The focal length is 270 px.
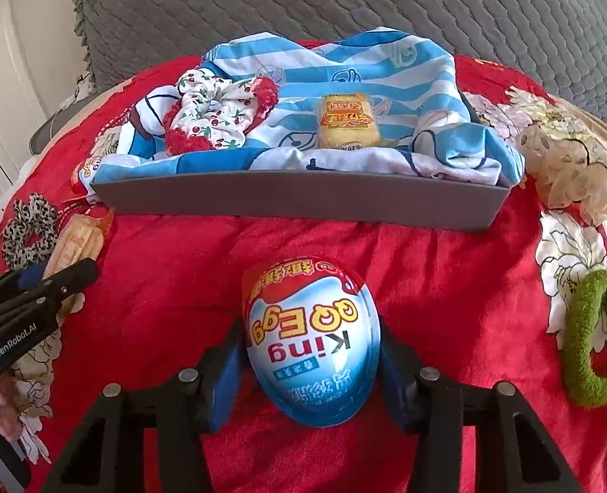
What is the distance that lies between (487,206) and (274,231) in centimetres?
12.4

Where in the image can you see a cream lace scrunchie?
(572, 166)

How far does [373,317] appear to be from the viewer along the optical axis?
0.321 ft

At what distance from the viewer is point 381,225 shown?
0.150m

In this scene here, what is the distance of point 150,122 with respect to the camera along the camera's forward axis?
204 mm

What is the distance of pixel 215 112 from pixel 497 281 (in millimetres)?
222

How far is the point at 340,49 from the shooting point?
0.793 feet

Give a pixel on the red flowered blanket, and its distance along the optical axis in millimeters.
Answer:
(422, 280), 127 millimeters

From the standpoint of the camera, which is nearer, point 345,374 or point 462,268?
point 345,374

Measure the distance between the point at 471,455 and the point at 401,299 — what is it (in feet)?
0.275

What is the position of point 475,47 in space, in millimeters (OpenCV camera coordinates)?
(377, -449, 385)

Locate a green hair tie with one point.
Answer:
[598,337]

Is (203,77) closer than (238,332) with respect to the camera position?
No

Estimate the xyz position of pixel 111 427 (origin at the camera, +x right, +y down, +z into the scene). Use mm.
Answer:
(-54, 49, 47)

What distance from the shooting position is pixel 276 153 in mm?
140

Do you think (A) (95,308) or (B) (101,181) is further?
(B) (101,181)

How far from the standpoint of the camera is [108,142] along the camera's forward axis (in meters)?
0.261

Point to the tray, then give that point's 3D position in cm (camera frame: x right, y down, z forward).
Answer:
[299,205], at (-0.2, -2.3, 15.4)

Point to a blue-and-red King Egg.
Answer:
(312, 341)

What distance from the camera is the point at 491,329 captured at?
9.2cm

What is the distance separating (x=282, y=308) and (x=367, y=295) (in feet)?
0.113

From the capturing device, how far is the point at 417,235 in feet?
0.472

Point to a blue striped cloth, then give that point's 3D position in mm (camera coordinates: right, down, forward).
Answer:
(356, 73), at (58, -192, 251)
